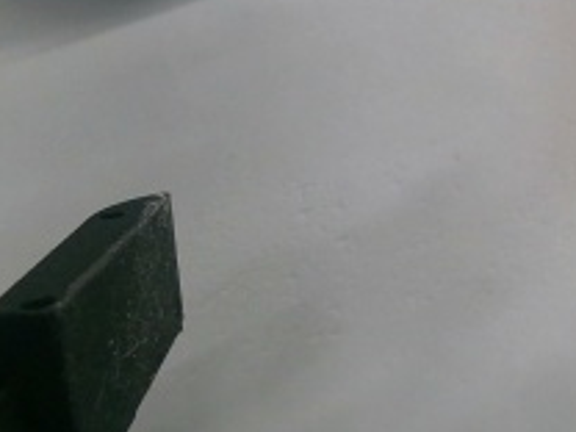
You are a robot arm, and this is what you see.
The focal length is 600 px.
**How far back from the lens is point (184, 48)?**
Point (184, 48) sits about 17.5 cm away.

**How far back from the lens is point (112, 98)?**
Point (112, 98) sits about 16.7 cm away.

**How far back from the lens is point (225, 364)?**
Point (225, 364) sits about 13.9 cm away.

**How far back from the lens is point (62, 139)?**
Point (62, 139) sits about 16.1 cm away.

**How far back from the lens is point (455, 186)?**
Point (455, 186) sits about 16.2 cm away.

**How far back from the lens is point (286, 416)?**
Point (286, 416) sits about 13.5 cm away.

